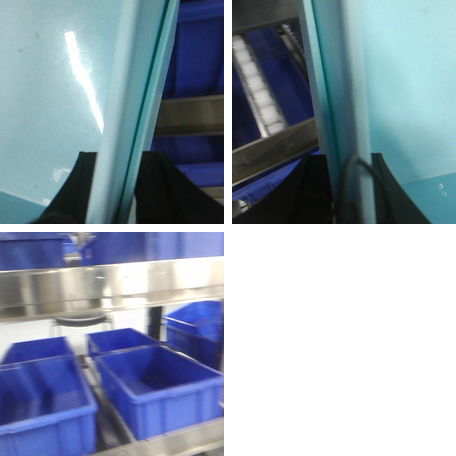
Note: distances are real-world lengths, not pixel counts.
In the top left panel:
From the point at (152,203), how far is the point at (14,45)? No need to be exact. ~165 mm
how far is the point at (23,217) from the point at (117,31) in real life
No need to be exact. My estimate is 185 mm.
Which has the lower depth value, the point at (152,203) or the point at (32,81)? The point at (152,203) is closer to the camera.
